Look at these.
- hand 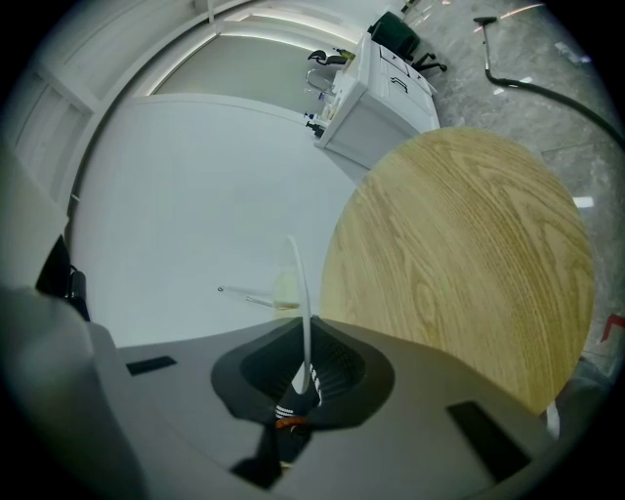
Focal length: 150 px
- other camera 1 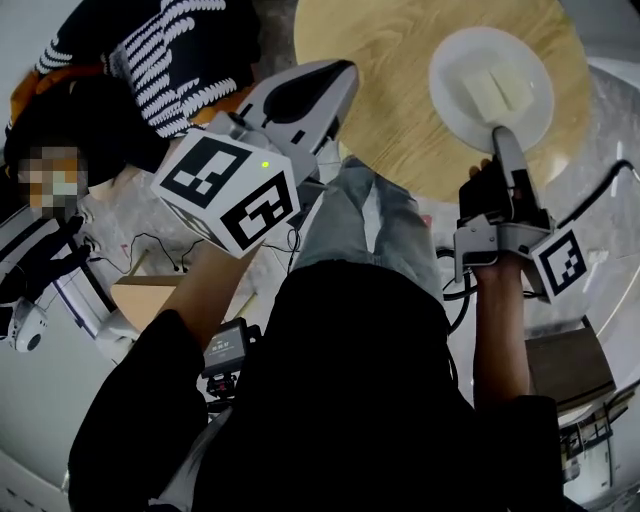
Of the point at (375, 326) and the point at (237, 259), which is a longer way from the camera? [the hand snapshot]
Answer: The point at (237, 259)
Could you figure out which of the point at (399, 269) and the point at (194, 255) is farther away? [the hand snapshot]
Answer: The point at (194, 255)
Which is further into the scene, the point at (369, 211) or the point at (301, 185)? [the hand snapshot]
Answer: The point at (301, 185)
